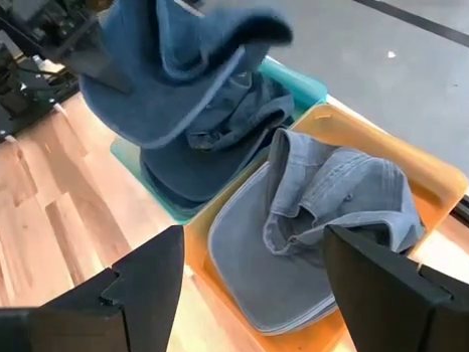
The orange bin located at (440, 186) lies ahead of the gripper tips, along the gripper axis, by 211 mm.
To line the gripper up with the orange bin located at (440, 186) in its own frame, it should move 204 mm right and 64 mm down.
